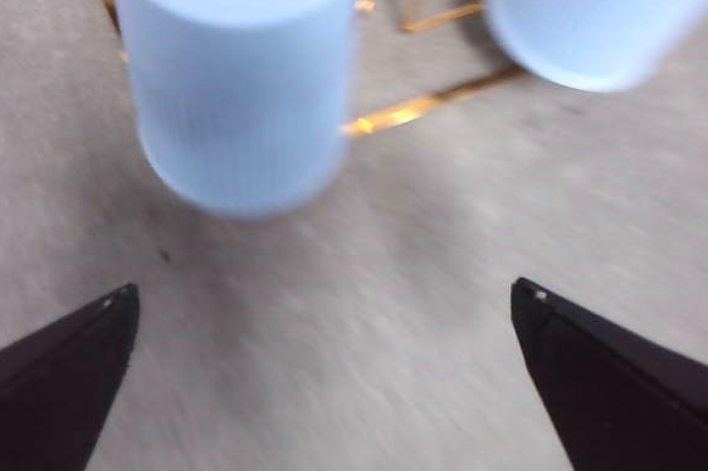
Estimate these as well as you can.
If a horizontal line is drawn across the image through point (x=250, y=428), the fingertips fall above it.
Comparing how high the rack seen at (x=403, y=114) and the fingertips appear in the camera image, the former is higher.
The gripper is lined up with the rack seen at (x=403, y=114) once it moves 3.9 cm right and 0.8 cm up.
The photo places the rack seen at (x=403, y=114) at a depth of 28.4 cm.
